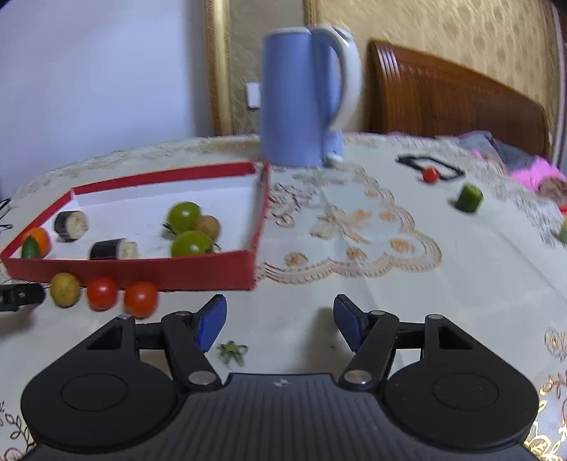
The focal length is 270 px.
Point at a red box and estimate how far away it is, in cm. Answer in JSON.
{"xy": [229, 269], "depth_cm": 17.6}
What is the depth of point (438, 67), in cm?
87.4
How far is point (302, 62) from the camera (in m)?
0.334
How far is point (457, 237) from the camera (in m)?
0.232
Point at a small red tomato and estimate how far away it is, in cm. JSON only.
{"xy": [101, 290], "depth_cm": 16.2}
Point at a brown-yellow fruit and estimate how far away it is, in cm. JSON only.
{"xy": [207, 225], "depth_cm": 22.7}
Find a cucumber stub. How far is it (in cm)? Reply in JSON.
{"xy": [471, 197], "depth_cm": 26.6}
